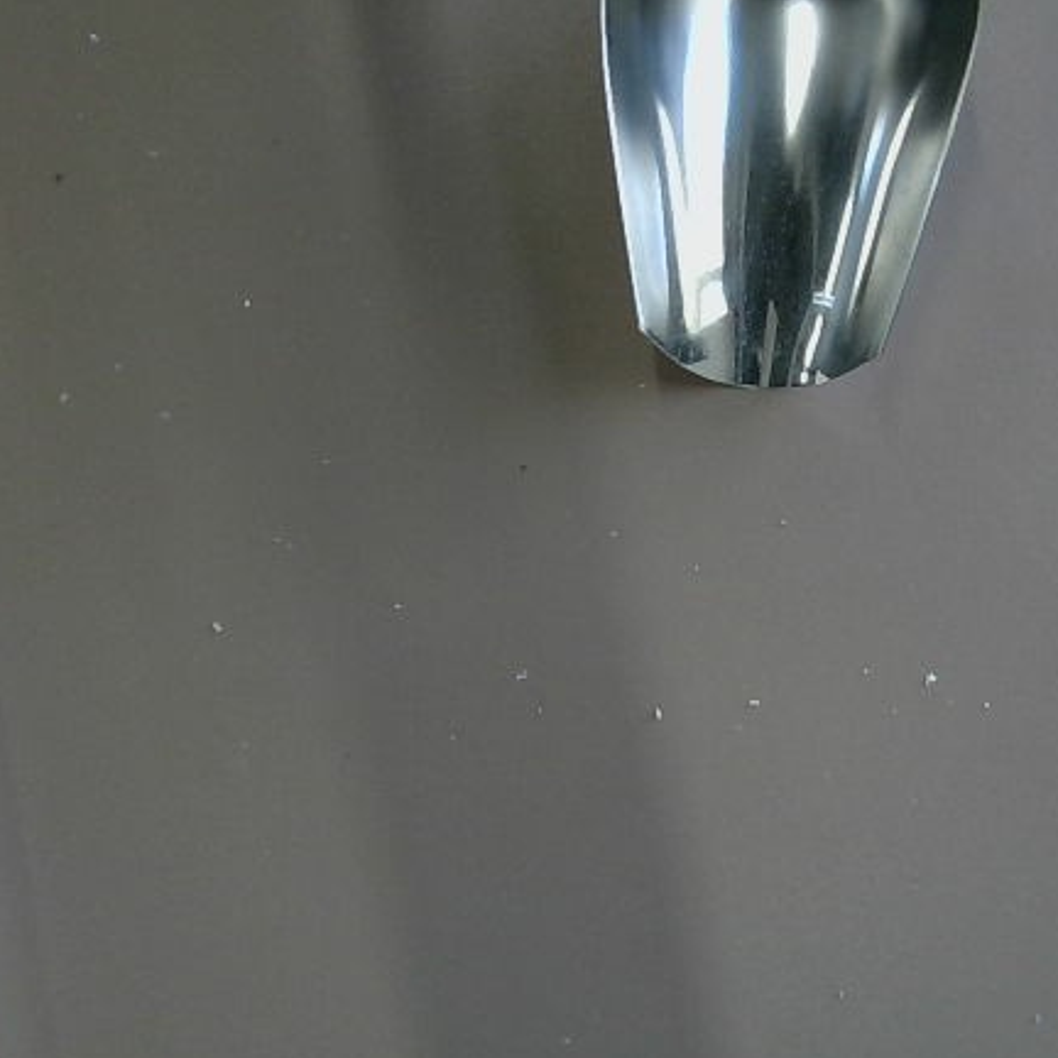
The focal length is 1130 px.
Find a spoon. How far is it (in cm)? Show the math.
Position in the image: (789, 37)
Edge pixels: (613, 142), (949, 142)
Size in the image = 949 − 613 = 336 px
Real size ≈ 8.8 cm
Distance = focal length × real size ÷ size in the image = 1130 × 8.8 ÷ 336 = 29.6 cm
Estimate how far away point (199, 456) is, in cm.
34.5
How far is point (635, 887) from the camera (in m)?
0.341
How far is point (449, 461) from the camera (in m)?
0.339
